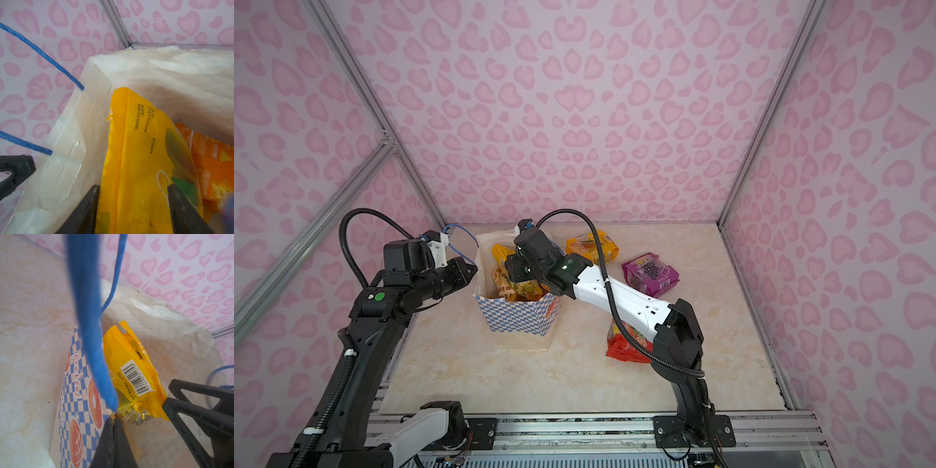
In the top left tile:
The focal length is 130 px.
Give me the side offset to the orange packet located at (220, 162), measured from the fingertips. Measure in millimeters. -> 147 mm to the right
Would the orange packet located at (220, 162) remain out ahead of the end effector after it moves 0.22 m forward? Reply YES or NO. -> NO
